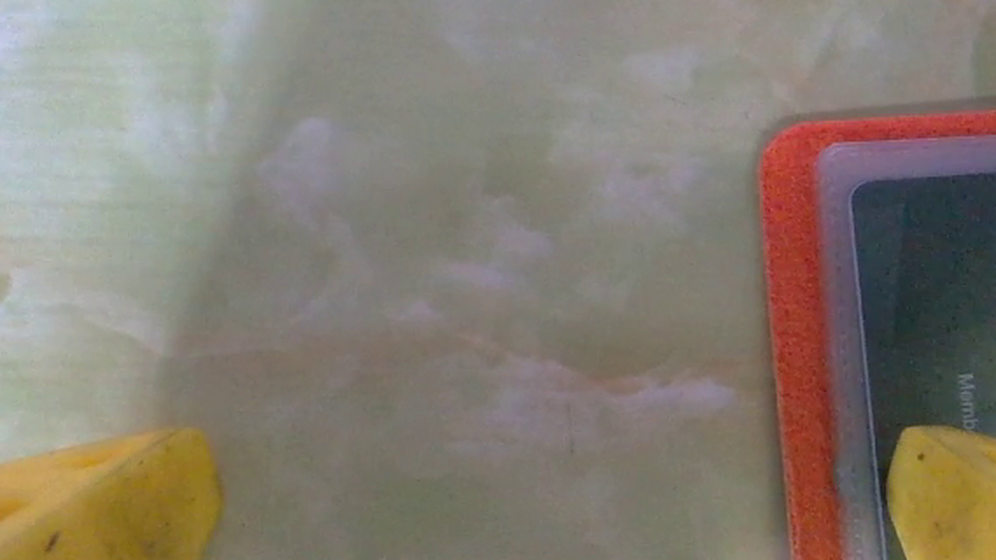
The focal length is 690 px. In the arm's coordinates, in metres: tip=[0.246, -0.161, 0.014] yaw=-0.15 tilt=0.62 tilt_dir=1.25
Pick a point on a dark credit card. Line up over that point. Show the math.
Dark credit card: at (977, 265)
Spot straight below the gripper: (544, 413)
Offset right in the picture ≈ 0.064 m
Offset up in the picture ≈ 0.022 m
Picture right, in the arm's axes = (cos(yaw), sin(yaw)) = (cos(-0.15), sin(-0.15)) = (0.989, -0.149)
Picture up, in the arm's axes = (-sin(yaw), cos(yaw)) = (0.149, 0.989)
Move = offset right × picture right + offset up × picture up = 0.064 × (0.989, -0.149) + 0.022 × (0.149, 0.989) = (0.067, 0.012) m
Goal = tip + move = (0.246, -0.161) + (0.067, 0.012) = (0.313, -0.149) m
Length of the move = √(0.067² + 0.012²) = 0.068 m
Already lined up (within 0.02 m)? 0.068 ≥ 0.02, so no
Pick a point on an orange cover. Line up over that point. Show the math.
Orange cover: at (790, 195)
Spot straight below the gripper: (544, 413)
Offset right in the picture ≈ 0.037 m
Offset up in the picture ≈ 0.032 m
Picture right, in the arm's axes = (cos(yaw), sin(yaw)) = (cos(-0.15), sin(-0.15)) = (0.989, -0.149)
Picture up, in the arm's axes = (-sin(yaw), cos(yaw)) = (0.149, 0.989)
Move = offset right × picture right + offset up × picture up = 0.037 × (0.989, -0.149) + 0.032 × (0.149, 0.989) = (0.041, 0.026) m
Goal = tip + move = (0.246, -0.161) + (0.041, 0.026) = (0.287, -0.135) m
Length of the move = √(0.041² + 0.026²) = 0.049 m
Already lined up (within 0.02 m)? 0.049 ≥ 0.02, so no
